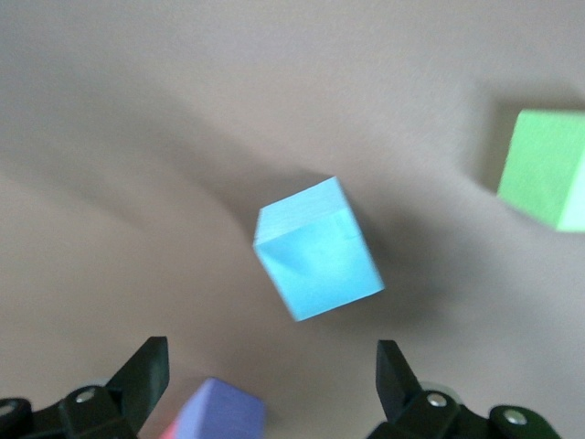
For this frame, decide whether the end effector is aligned with the light blue block at pixel <312, 251> to within 30 mm. Yes or no? No
If the gripper moves 20 mm in the direction it points, is it still short of the light blue block at pixel <312, 251>, or not? Yes or no? Yes
Can you tell me the distance from the gripper's fingers to the green block at pixel <543, 177>? In mm, please. About 188 mm
Can you confirm the purple block at pixel <220, 412> lies to the right of the end effector? Yes or no? No
